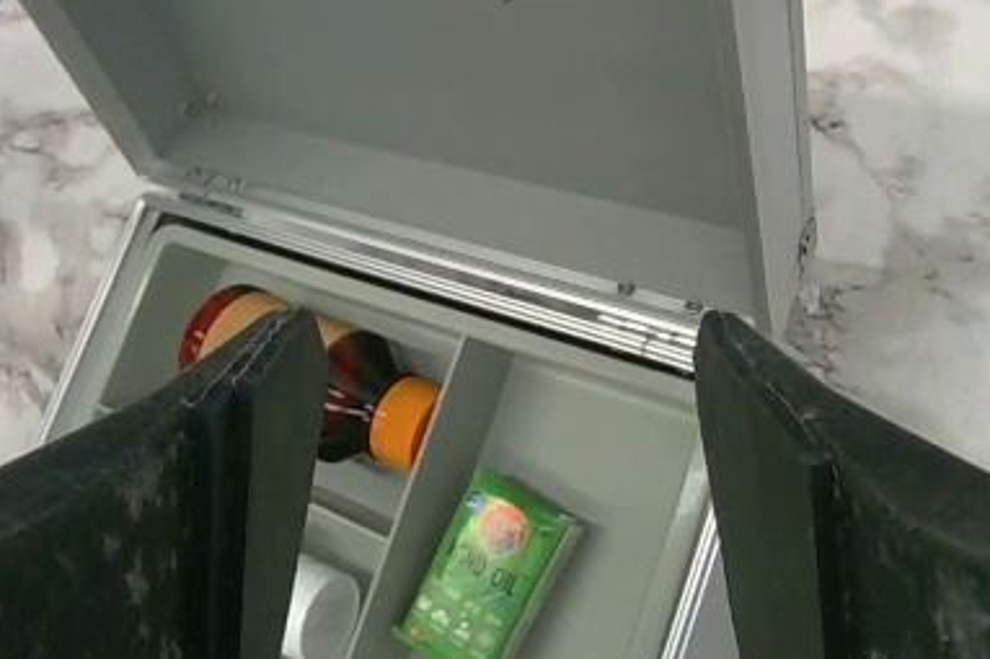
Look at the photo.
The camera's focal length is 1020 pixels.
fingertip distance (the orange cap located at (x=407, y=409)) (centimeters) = 17.6
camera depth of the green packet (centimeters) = 30.3
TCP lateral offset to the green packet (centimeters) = 0.6 left
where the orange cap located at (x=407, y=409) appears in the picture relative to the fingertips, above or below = below
